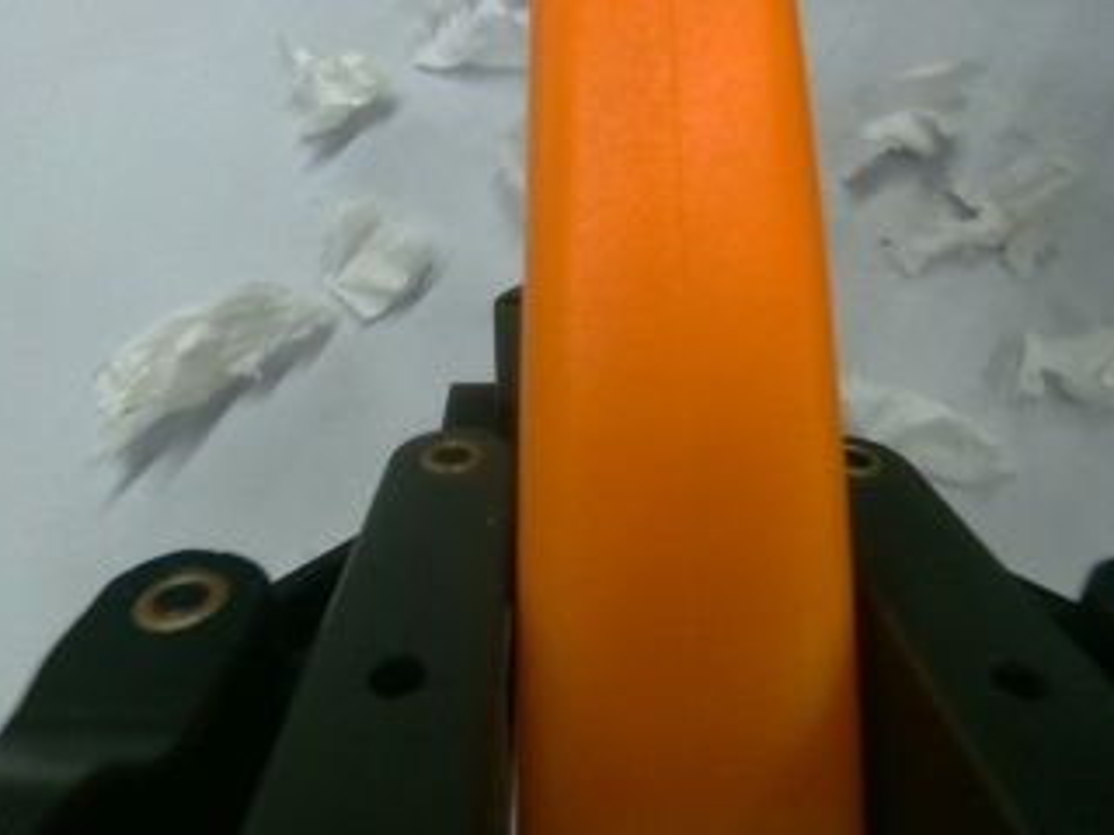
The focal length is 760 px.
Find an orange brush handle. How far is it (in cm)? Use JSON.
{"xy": [684, 586], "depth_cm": 6.6}
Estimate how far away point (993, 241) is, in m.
0.225
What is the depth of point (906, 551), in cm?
7.1
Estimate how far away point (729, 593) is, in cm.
6.5
